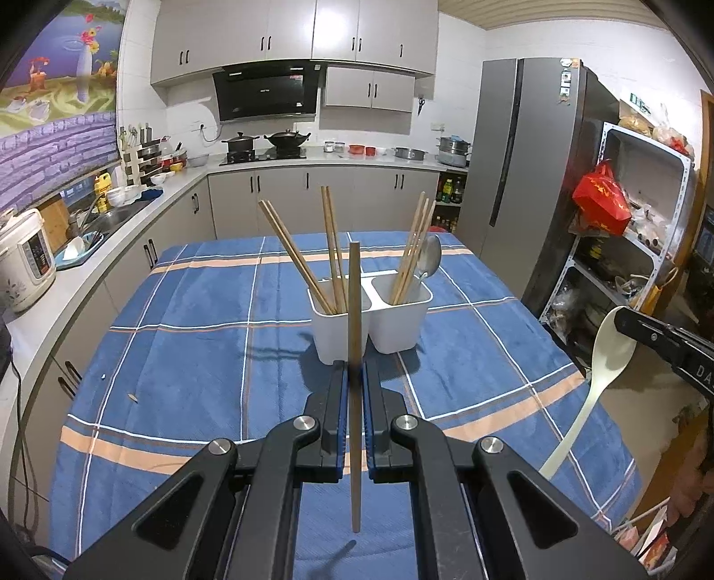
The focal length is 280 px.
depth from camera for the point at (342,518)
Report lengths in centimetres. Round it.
approximately 20 cm
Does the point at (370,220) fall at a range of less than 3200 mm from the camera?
yes
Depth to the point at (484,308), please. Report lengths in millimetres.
approximately 489 mm
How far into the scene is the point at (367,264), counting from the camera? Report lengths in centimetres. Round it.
approximately 59 cm
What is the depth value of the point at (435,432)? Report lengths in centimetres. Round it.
approximately 7 cm
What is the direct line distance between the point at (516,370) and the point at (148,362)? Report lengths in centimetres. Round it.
approximately 56 cm
